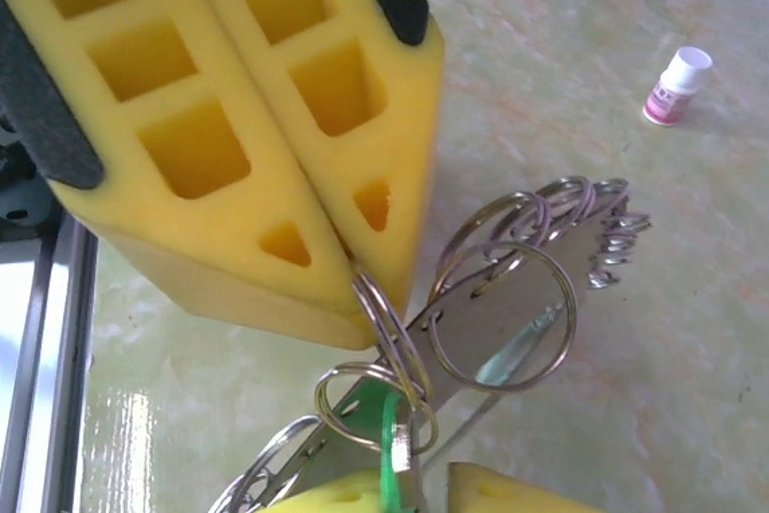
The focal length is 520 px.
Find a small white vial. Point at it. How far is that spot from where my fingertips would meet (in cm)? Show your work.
Where the fingertips would meet: at (420, 490), depth ~ 9.3 cm
Small white vial: at (682, 79), depth ~ 37.0 cm
Ahead = object depth - fingertip depth = 37.0 - 9.3 = 27.7 cm
Right of the fingertips ~ 19.3 cm
Down from the fingertips ~ -18.3 cm
Straight-line distance = sqrt(ahead**2 + right**2 + down**2) = sqrt(27.7**2 + 19.3**2 + (-18.3)**2) = 38.4 cm
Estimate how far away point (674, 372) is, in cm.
28.6
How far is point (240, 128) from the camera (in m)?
0.06
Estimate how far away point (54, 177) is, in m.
0.06
